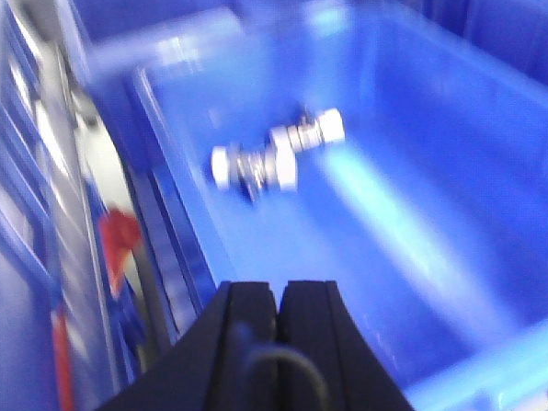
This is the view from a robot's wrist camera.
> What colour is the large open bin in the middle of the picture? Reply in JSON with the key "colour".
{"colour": "blue"}
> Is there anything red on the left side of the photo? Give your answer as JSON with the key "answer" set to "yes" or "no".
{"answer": "yes"}
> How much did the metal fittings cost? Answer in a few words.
Can't tell from the photo.
> 80 centimetres: is the blue box near (447, 119) farther than that from the camera? True or false?
False.
